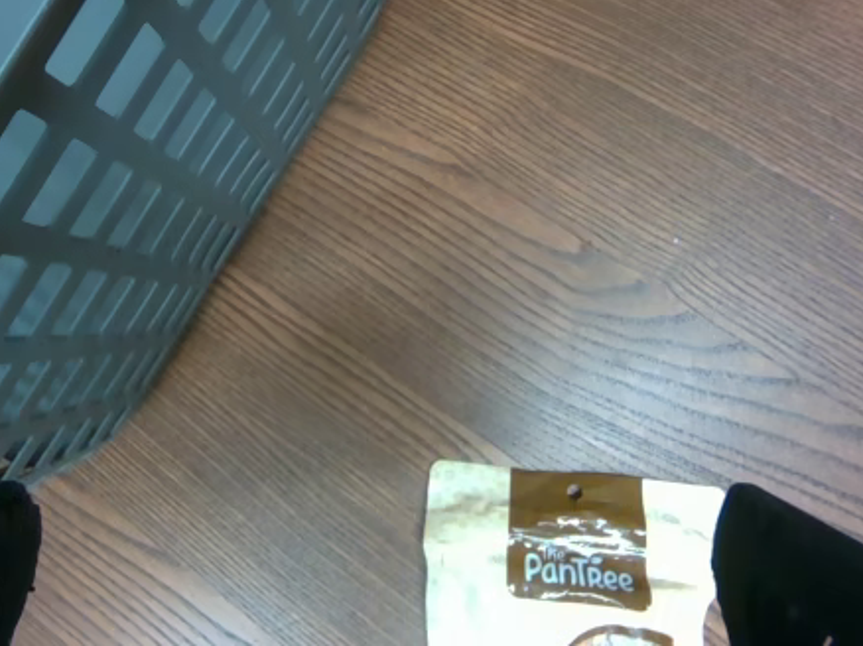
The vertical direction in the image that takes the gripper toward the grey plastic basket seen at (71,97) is up.
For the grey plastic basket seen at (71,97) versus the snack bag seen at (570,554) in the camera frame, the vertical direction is up.
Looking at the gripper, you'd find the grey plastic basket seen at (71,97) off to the left in this shot.
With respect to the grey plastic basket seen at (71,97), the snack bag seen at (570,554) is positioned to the right in the frame.
